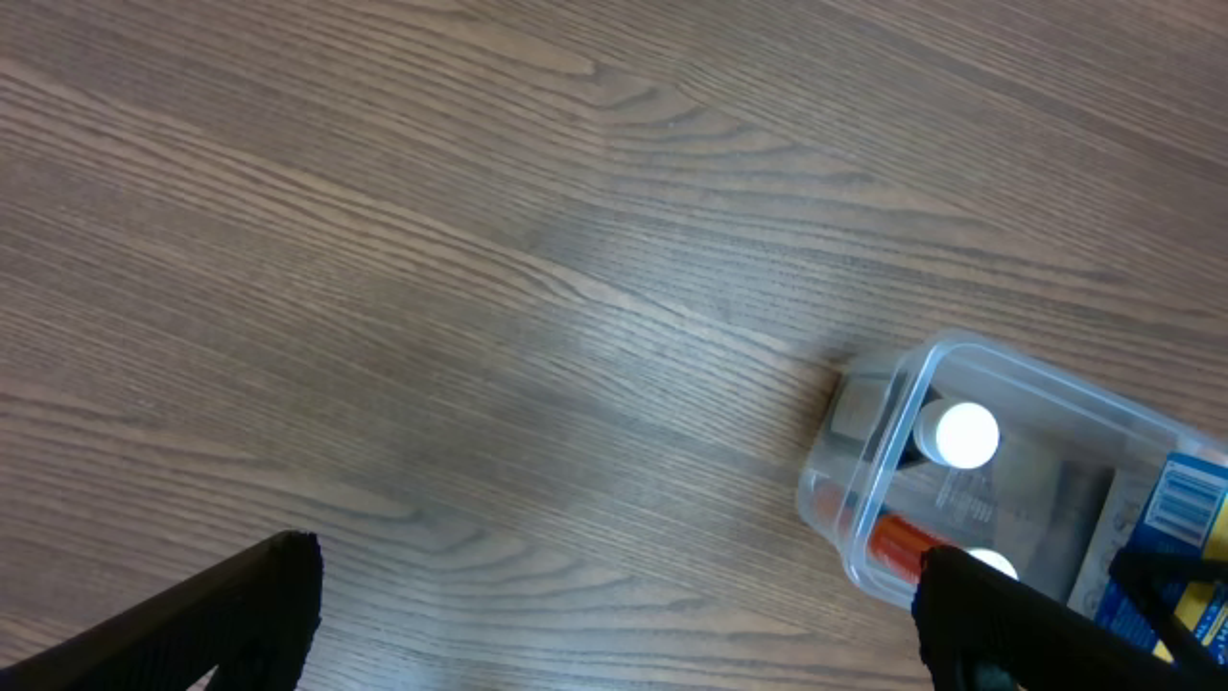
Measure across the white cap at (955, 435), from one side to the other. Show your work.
True span: about 2.8 cm
Edge pixels: (950, 464), (962, 402)
Span in the image = sqrt((962 - 950)^2 + (464 - 402)^2) = 63 px
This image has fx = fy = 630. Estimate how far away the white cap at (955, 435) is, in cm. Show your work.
Distance = focal length * true span / span in the image = 630 * 2.8 / 63 = 28.0 cm
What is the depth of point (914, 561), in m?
0.276
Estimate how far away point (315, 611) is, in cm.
9.6
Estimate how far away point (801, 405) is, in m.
0.384
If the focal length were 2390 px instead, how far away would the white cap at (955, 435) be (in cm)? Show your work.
Distance = focal length * true span / span in the image = 2390 * 2.8 / 63 = 106.2 cm
